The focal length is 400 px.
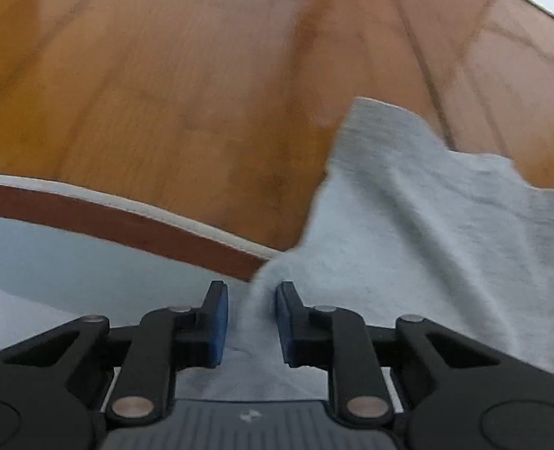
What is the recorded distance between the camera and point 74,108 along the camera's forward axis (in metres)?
0.200

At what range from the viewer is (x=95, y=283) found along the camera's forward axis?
0.501ft

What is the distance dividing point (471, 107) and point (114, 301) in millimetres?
321

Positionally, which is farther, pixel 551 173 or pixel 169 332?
pixel 551 173

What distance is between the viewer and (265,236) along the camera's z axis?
0.187 m

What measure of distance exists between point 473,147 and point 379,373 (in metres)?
0.258

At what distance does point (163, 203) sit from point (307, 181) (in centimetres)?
7.7

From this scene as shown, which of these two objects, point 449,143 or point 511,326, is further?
point 449,143

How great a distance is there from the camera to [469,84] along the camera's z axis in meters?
0.341

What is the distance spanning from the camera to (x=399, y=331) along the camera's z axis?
0.306 ft

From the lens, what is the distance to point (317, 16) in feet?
1.101

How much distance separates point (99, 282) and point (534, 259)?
0.781ft

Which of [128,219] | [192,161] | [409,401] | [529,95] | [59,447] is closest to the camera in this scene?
[59,447]

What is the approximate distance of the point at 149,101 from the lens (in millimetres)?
218

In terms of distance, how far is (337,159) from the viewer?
221mm

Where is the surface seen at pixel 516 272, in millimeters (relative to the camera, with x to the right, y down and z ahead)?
(137, 28, 197)

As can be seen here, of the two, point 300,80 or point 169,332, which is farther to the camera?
point 300,80

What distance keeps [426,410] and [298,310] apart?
0.061 m

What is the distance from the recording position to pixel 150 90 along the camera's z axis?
22.3 cm

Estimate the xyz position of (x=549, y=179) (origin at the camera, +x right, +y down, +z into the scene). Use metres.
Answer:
(0.241, -0.036, 0.291)

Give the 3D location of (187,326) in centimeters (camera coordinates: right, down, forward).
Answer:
(-2.3, 2.6, 9.9)

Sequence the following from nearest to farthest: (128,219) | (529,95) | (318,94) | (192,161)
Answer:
(128,219)
(192,161)
(318,94)
(529,95)

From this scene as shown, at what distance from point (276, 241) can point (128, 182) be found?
0.253 feet
